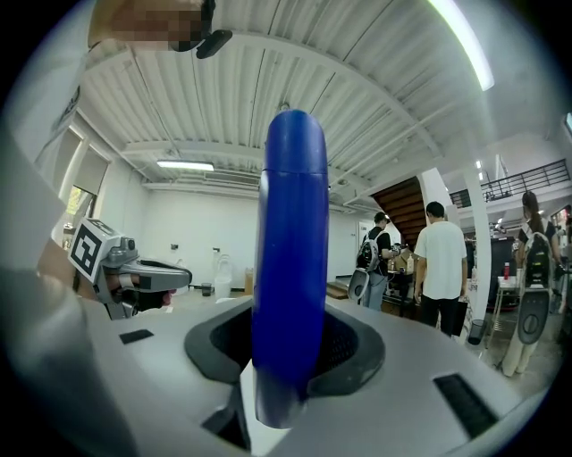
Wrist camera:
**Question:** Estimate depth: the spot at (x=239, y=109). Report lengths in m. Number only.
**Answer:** 1.36

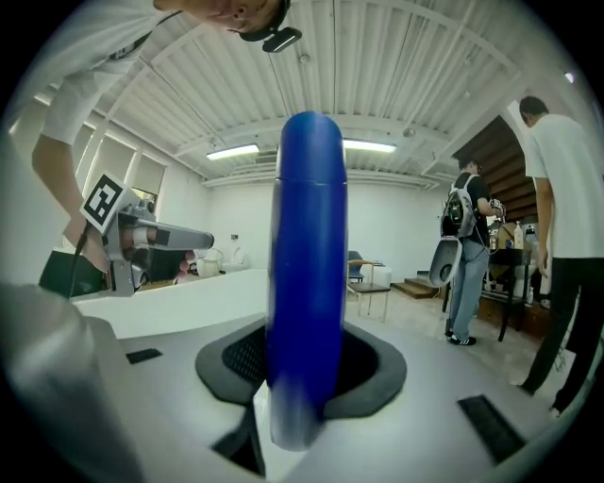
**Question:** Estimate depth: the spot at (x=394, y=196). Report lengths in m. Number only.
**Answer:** 3.13

